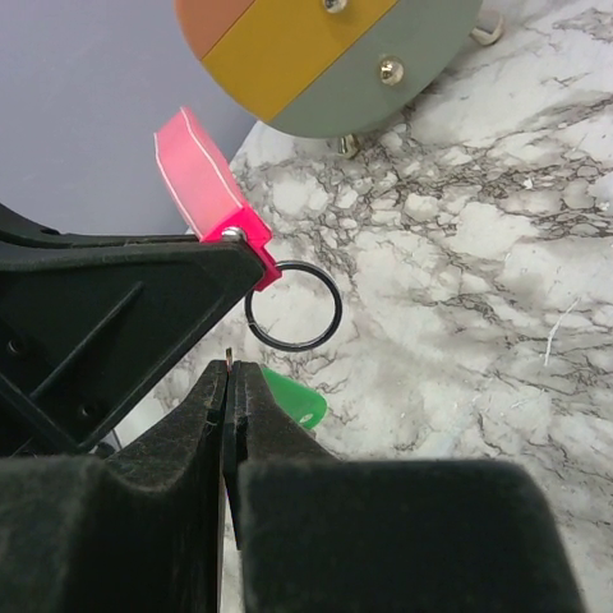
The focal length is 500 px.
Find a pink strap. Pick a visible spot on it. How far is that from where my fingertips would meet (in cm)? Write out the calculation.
Where the fingertips would meet: at (232, 370), depth ≈ 14.9 cm
Pink strap: at (194, 169), depth ≈ 15.7 cm
Forward = object depth - fingertip depth = 15.7 - 14.9 = 0.8 cm
Right of the fingertips ≈ -1.2 cm
Down from the fingertips ≈ -6.2 cm
Straight-line distance = √(forward² + right² + down²) = √(0.8² + (-1.2)² + (-6.2)²) = 6.4 cm
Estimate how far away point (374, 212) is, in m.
0.445
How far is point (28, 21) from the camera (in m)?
0.598
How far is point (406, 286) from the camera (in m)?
0.379
